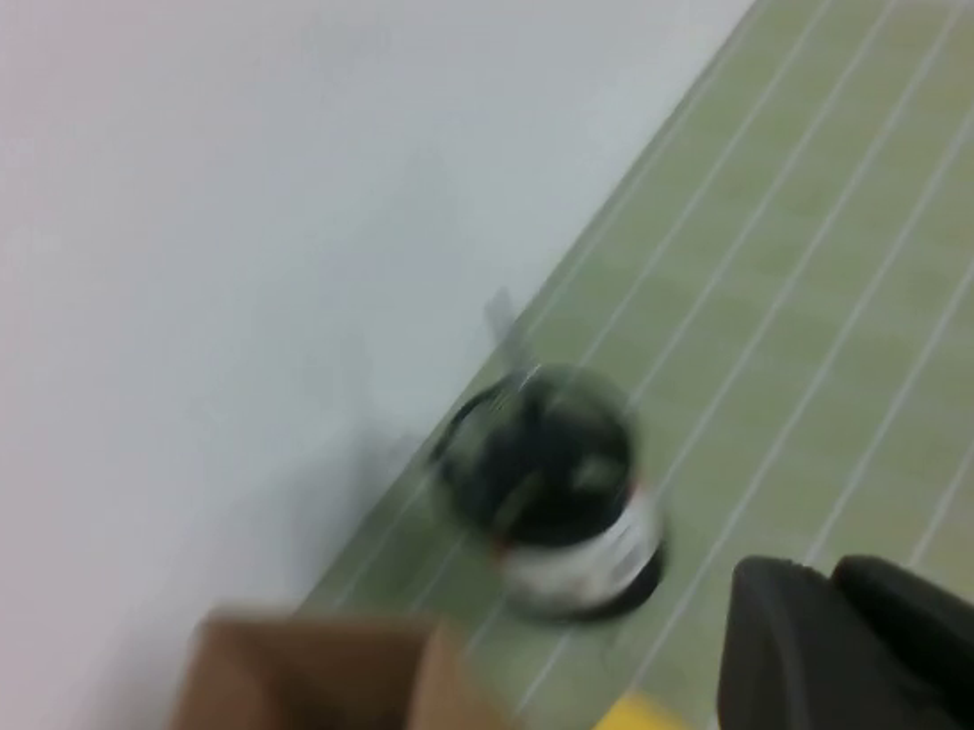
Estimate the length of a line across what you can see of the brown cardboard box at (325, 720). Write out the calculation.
Actual size ≈ 13.9 cm
Opposite edges: (173, 720), (503, 720)
Apparent size = 503 - 173 = 330 px
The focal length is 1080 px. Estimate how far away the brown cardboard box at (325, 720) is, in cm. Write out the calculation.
Distance from the camera = focal length * actual size / apparent size = 1080 * 13.9 / 330 = 45.5 cm
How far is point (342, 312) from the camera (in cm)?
52.2
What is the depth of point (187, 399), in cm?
46.9
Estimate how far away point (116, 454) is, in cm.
45.1
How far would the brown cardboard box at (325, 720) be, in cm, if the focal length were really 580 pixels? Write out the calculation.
Distance from the camera = focal length * actual size / apparent size = 580 * 13.9 / 330 = 24.4 cm
